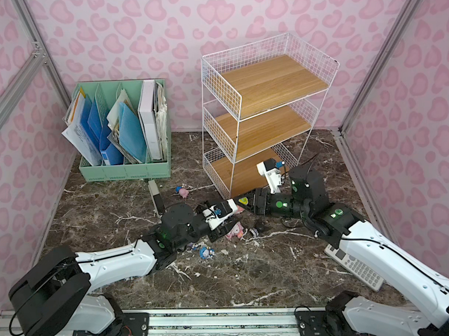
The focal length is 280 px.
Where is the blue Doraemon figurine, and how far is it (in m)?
(205, 253), 0.860 m
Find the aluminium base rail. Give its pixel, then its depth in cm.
(131, 327), 74.9 cm
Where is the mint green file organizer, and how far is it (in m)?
(132, 170), 1.031 m
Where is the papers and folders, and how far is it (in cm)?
(128, 134), 95.7 cm
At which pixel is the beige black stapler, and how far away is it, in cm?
(155, 194), 97.6 cm
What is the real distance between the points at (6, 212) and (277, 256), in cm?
84.0
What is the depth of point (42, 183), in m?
1.001
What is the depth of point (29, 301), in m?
0.405
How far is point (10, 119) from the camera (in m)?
0.840
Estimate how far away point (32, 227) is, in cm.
93.9
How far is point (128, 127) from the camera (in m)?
0.955
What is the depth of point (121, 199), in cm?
101.9
